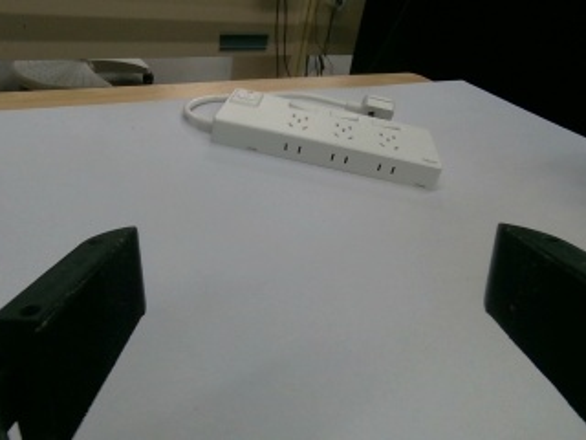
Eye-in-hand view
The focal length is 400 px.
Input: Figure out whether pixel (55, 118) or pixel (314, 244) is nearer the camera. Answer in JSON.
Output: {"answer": "pixel (314, 244)"}
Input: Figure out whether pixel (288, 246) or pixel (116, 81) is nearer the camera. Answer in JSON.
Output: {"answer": "pixel (288, 246)"}
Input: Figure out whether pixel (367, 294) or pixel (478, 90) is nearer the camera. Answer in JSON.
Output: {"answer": "pixel (367, 294)"}
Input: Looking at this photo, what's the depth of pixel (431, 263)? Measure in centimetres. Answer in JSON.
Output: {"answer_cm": 29.4}
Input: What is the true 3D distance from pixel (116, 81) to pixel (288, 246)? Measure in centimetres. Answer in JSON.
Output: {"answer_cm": 208.0}
